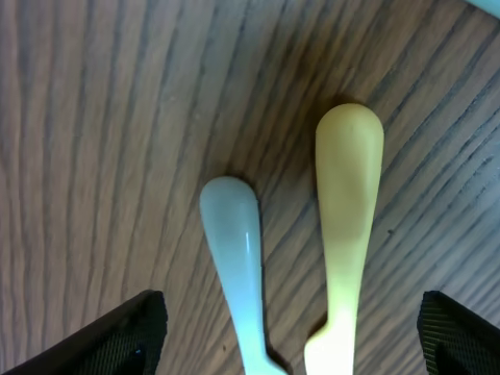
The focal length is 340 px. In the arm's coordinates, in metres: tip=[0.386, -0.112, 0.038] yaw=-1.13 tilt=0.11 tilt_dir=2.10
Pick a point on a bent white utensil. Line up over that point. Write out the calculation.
Bent white utensil: at (228, 201)
Spot straight below the gripper: (298, 225)
Gap right in the picture ≈ -0.026 m
Gap up in the picture ≈ 0.013 m
Picture right, in the arm's axes = (cos(yaw), sin(yaw)) = (cos(-1.13), sin(-1.13)) = (0.427, -0.904)
Picture up, in the arm's axes = (-sin(yaw), cos(yaw)) = (0.904, 0.427)
Move = gap right · picture right + gap up · picture up = -0.026 · (0.427, -0.904) + 0.013 · (0.904, 0.427) = (0.001, 0.029) m
Goal = tip + move = (0.386, -0.112) + (0.001, 0.029) = (0.387, -0.083) m
Distance to move = √(0.001² + 0.029²) = 0.029 m
Lined up already (within 0.02 m)? 0.029 ≥ 0.02, so no
